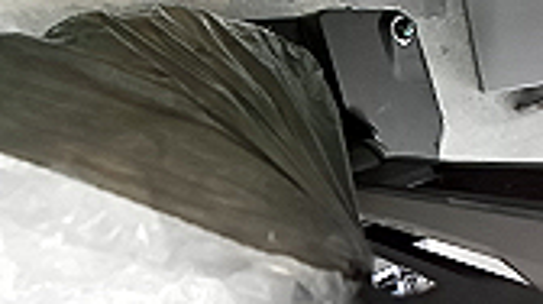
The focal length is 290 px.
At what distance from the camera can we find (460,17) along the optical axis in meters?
1.108

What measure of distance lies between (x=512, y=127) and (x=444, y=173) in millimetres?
1311

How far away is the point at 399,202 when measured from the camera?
26.3 cm

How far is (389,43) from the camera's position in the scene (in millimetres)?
554

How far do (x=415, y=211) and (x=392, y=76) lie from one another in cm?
37.2

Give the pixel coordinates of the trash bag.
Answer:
(195, 137)

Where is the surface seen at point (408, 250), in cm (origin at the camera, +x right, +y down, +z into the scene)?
(11.8, 8.5, 25.1)

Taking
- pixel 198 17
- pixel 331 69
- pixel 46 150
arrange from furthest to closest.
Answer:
1. pixel 331 69
2. pixel 198 17
3. pixel 46 150

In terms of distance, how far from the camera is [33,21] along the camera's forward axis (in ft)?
1.995

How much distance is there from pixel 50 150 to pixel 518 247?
0.267 meters

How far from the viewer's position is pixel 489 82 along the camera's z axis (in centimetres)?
114.6

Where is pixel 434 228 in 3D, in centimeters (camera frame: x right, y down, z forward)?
(13.0, 6.1, 23.4)

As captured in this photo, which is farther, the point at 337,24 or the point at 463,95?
the point at 463,95

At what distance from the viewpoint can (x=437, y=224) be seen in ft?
0.761

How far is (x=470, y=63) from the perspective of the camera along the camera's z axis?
3.777 ft

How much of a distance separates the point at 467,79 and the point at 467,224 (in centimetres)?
117.5

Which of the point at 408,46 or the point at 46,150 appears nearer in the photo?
the point at 46,150

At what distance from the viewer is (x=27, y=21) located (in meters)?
0.603
